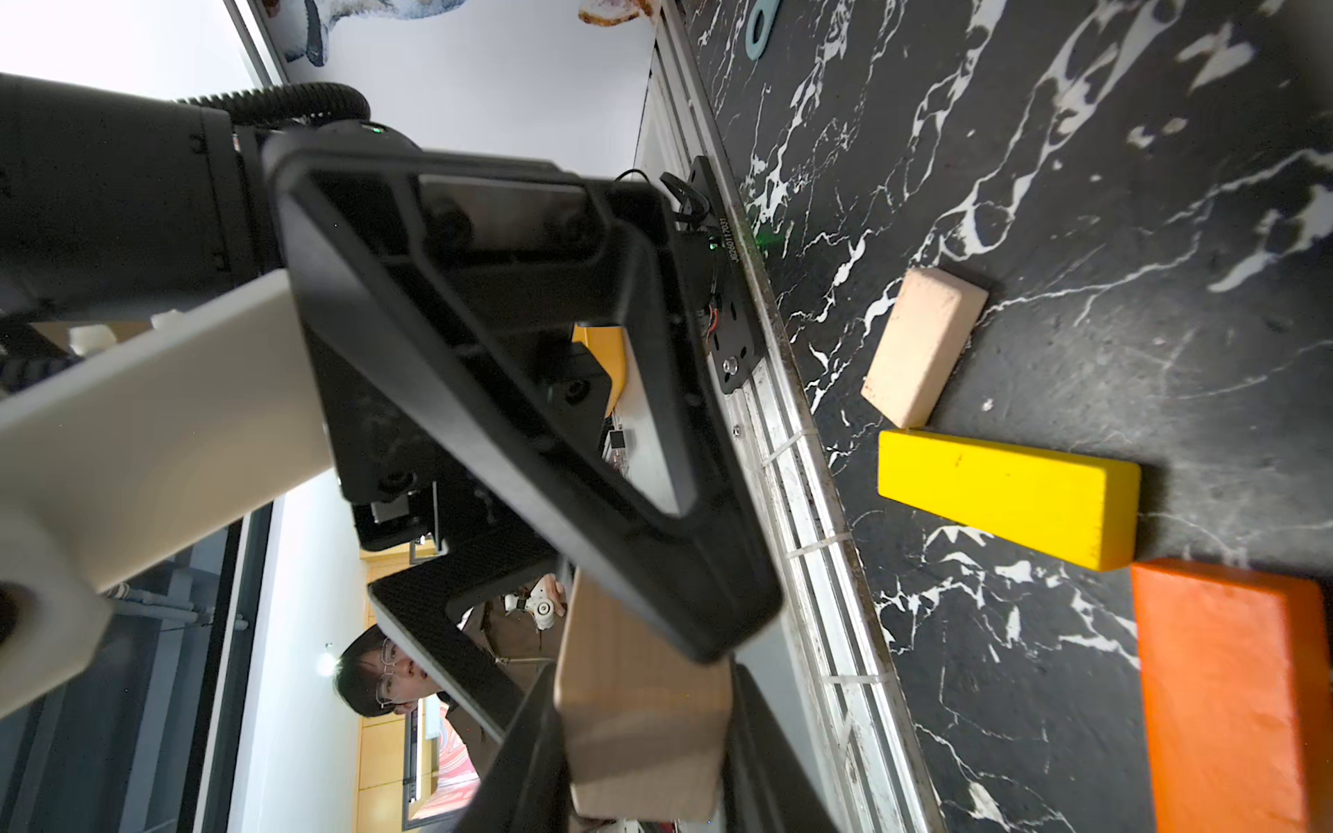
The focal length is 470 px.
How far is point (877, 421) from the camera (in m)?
0.242
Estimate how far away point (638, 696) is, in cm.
7.5
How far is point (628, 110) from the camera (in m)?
0.598
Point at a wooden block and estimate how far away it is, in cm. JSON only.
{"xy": [1057, 501], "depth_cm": 14.8}
